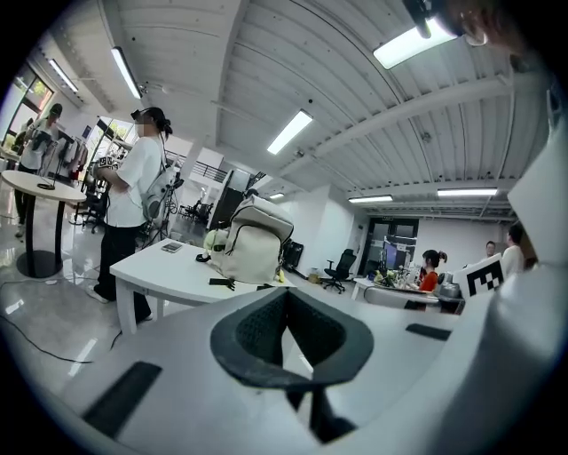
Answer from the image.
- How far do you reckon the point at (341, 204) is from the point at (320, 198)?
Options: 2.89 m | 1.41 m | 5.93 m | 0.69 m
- 0.69 m
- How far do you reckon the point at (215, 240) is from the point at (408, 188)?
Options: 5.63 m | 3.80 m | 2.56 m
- 3.80 m
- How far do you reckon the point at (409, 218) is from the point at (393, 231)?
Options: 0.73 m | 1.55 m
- 0.73 m
